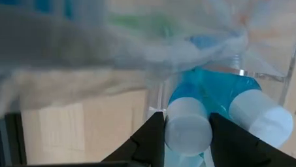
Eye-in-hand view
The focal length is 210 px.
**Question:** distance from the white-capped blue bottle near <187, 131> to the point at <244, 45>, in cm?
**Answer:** Roughly 10.6 centimetres.

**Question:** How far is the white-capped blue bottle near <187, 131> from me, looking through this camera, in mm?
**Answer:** I'd estimate 88 millimetres.

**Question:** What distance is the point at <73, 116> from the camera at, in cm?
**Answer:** Around 21.5 centimetres.

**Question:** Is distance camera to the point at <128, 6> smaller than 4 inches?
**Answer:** No.

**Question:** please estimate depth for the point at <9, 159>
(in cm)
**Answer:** 23.3 centimetres.

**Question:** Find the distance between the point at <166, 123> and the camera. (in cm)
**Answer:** 9.2 centimetres or so.

